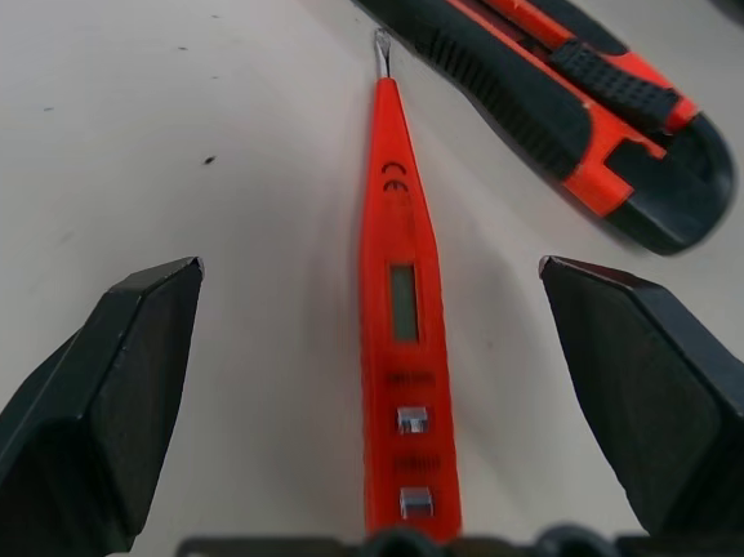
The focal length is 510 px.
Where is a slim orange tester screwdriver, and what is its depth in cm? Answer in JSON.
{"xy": [411, 478], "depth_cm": 9.2}
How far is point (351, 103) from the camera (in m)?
0.131
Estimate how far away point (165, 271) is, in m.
0.087
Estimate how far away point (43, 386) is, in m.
0.061
